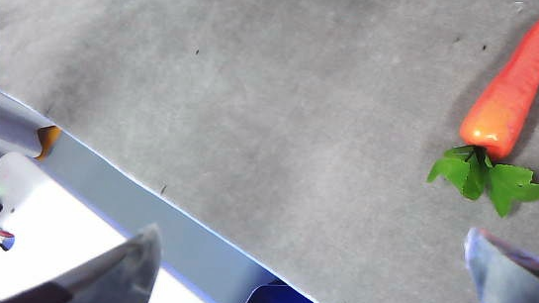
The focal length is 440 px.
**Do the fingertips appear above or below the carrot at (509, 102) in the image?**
below

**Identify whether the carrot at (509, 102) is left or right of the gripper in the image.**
right

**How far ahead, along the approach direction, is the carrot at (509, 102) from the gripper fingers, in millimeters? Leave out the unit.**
203

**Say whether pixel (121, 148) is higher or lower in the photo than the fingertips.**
higher

